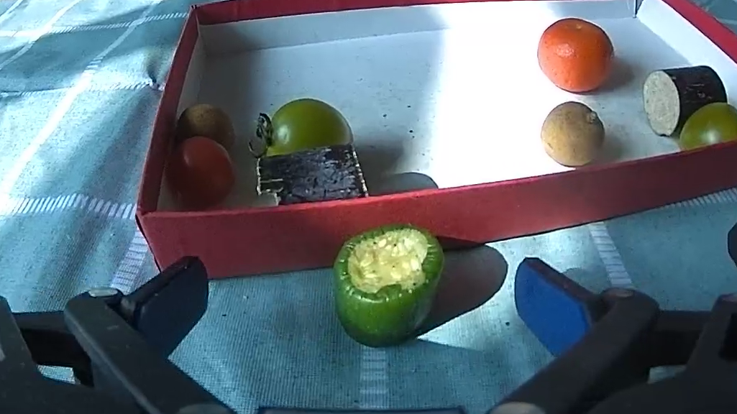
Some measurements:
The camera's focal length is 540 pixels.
Side to side, the width of the cut green fruit at (386, 273) is about 31 mm.
Between the green tomato at (714, 123) and the brown round fruit at (574, 130), the distance is 71 mm.
